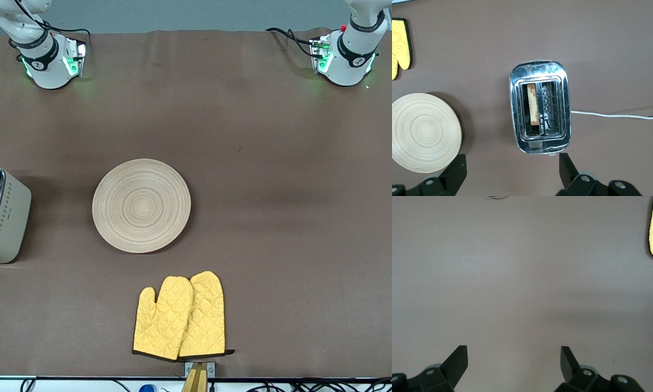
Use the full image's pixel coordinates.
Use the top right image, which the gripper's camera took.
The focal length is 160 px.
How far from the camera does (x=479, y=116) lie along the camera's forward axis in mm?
613

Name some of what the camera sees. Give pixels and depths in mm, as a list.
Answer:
- toaster (563, 110): 418 mm
- toast (532, 104): 409 mm
- plate (424, 132): 597 mm

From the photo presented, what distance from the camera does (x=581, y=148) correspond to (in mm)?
610

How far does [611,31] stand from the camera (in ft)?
1.85

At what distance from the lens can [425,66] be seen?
1.968 ft

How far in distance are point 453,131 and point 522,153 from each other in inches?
10.74

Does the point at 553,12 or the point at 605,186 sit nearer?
the point at 605,186

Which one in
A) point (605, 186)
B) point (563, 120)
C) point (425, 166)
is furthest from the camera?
point (425, 166)

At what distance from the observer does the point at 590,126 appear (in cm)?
59.9

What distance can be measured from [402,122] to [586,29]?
769 mm

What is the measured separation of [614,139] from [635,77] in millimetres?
246

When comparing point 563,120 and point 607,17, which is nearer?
point 563,120

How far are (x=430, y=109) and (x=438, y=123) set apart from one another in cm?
5.8

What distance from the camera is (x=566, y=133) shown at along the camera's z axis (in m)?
0.42

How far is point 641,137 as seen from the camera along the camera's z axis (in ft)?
1.96

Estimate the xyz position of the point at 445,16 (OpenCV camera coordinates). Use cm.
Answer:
(-28.8, -30.4, 57.9)

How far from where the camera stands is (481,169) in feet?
2.08

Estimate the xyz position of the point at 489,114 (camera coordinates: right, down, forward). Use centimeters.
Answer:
(-13.1, 6.1, 61.1)
